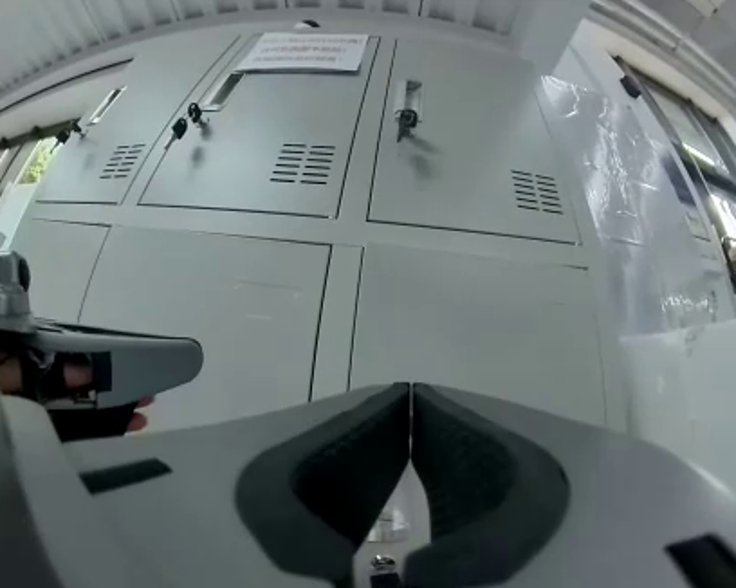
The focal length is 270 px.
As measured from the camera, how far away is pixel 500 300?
0.247m

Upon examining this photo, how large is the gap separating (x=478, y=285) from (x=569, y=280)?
11.3 cm

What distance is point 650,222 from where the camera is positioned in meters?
0.364

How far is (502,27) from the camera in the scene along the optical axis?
0.923 m

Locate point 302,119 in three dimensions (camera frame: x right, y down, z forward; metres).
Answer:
(-0.094, -0.224, 0.315)

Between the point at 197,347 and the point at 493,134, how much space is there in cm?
40.6

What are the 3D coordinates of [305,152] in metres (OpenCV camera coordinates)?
(-0.079, -0.166, 0.299)

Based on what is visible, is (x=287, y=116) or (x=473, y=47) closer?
(x=287, y=116)

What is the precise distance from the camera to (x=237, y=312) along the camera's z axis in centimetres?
24.9

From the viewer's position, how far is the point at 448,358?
235mm

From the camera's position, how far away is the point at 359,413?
91 millimetres

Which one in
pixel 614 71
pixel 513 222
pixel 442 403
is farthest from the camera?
pixel 614 71

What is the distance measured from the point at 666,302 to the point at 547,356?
1.265ft

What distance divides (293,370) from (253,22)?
1689 mm

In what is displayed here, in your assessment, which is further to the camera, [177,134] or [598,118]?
[598,118]

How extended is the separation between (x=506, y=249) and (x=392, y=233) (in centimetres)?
12.3

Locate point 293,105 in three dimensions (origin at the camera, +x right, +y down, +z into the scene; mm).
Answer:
(-113, -255, 324)

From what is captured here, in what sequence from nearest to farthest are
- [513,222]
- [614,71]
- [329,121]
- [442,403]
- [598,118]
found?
1. [442,403]
2. [513,222]
3. [329,121]
4. [598,118]
5. [614,71]

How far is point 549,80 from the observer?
46.5 centimetres

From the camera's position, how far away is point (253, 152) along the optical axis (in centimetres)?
30.1

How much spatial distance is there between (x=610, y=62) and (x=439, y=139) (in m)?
2.750

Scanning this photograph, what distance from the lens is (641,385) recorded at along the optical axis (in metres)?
0.211

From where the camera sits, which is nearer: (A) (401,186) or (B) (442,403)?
(B) (442,403)
